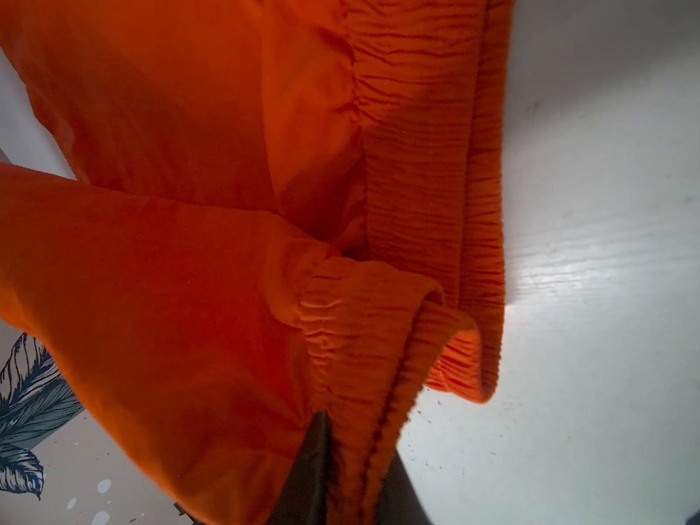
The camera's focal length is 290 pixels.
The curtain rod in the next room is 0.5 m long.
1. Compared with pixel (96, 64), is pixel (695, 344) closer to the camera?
yes
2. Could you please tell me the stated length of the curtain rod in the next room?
0.5 m
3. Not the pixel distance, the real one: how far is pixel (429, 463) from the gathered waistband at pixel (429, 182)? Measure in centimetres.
A string stretched from pixel (429, 463) to the gathered waistband at pixel (429, 182) would measure 23.9 cm.
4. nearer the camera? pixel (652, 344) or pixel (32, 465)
Of pixel (32, 465) and pixel (652, 344), the one nearer the lens is pixel (652, 344).
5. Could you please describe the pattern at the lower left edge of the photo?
It shows dark blue-grey feather or leaf shapes and white dots on a pale grey background.
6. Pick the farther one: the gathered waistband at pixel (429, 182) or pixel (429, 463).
Of the gathered waistband at pixel (429, 182) and pixel (429, 463), the camera is farther from pixel (429, 463).
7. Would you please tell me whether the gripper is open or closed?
The gripper looks closed on the fabric, with a dark finger on either side of the gathered band.
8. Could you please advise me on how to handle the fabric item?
Grip it gently but securely by the thicker gathered band, and lift slowly so that it doesn't snag or slip.
